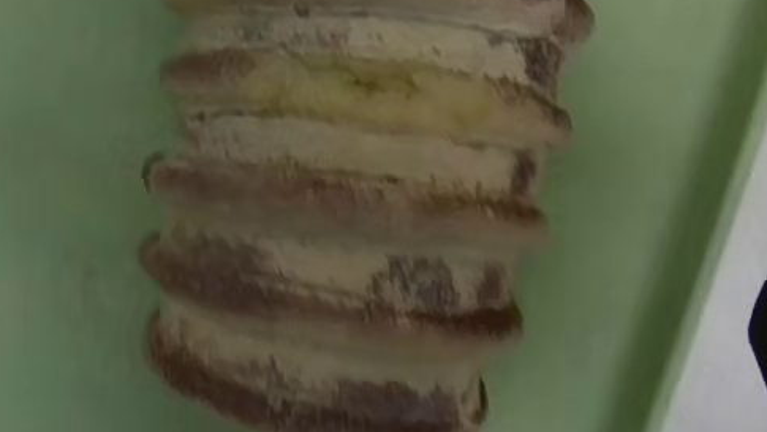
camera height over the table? It's 7.7 inches up.
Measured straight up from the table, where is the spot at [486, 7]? Its height is 1.7 inches.
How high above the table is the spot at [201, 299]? It's 1.6 inches up.
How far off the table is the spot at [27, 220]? Its height is 0.0 inches.
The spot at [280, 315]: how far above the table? Its height is 1.8 inches.
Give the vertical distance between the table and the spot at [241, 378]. Its height is 1.5 inches.
